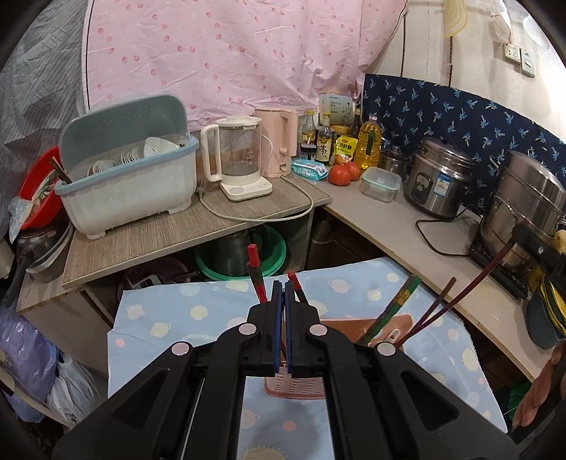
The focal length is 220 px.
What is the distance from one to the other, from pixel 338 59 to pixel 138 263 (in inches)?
44.64

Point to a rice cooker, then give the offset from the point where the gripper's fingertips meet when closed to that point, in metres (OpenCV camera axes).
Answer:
(439,177), offset (0.527, -0.214, 0.455)

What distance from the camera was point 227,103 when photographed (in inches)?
26.90

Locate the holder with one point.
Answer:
(294,387)

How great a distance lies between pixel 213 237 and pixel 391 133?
103.9cm

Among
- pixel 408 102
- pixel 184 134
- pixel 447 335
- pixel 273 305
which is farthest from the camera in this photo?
pixel 408 102

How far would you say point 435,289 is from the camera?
0.420 metres

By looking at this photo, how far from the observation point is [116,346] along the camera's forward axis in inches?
10.79

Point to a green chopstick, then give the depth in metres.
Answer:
[389, 311], 0.218 metres

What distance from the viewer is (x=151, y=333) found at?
320 mm

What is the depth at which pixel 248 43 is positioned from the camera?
0.568 metres

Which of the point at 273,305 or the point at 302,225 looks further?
the point at 302,225

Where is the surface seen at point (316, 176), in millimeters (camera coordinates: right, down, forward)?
(128, -207, 815)

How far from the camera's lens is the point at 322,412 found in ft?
0.787

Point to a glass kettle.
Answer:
(241, 159)

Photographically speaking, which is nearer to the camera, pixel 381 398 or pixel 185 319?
pixel 381 398

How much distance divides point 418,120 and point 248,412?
3.953 feet

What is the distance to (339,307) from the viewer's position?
0.415m

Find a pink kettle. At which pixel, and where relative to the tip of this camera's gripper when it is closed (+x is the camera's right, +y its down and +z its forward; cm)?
(276, 141), offset (-2.3, -32.5, 54.7)

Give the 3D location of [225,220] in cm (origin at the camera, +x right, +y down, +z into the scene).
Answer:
(-14.6, -2.3, 53.3)

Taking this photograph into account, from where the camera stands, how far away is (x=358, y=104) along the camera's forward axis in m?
1.058

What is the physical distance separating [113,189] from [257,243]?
0.514 meters

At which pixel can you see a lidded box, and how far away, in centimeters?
(380,182), 71.3 centimeters
